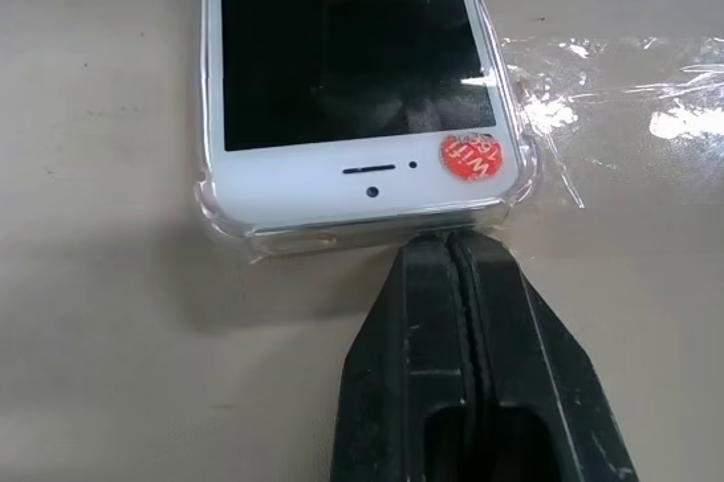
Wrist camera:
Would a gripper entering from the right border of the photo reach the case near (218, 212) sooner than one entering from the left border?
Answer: No.
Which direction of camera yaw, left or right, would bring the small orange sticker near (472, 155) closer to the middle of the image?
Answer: Right.
